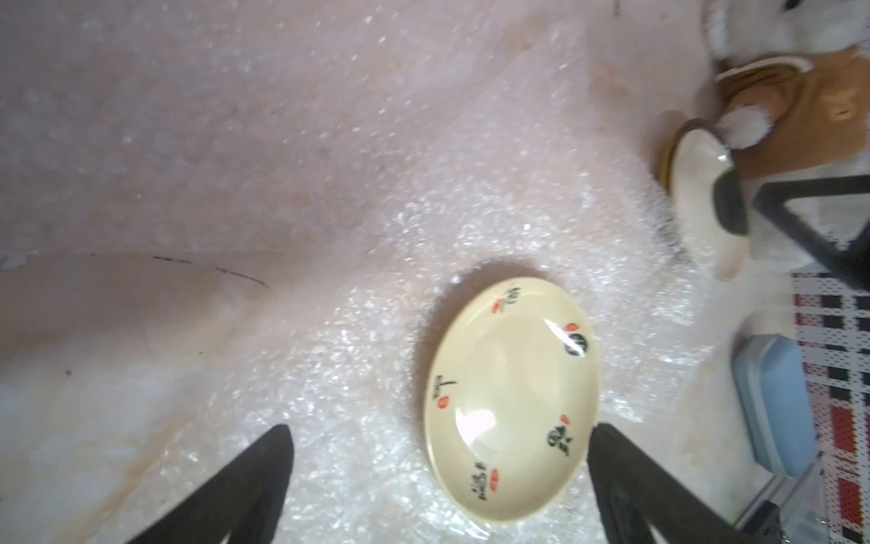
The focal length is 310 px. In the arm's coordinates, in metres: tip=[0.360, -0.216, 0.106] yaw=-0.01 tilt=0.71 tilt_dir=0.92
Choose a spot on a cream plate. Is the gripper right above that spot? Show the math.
Cream plate: pixel (513, 400)
Going straight down, the gripper lands at: (367, 375)
Offset right in the image ≈ 0.107 m
Offset up in the image ≈ -0.029 m
Image right, in the arm's axes = (cos(yaw), sin(yaw)) = (cos(-0.01), sin(-0.01)) = (1.000, -0.010)
Image up, in the arm's axes = (-sin(yaw), cos(yaw)) = (0.010, 1.000)
Move = offset right × image right + offset up × image up = 0.107 × (1.000, -0.010) + (-0.029) × (0.010, 1.000) = (0.107, -0.030) m
Goal = tip + move = (0.360, -0.216) + (0.107, -0.030) = (0.467, -0.246) m
Length of the move = √(0.107² + (-0.030)²) = 0.111 m
Lined up (within 0.02 m)? 0.111 ≥ 0.02, so no
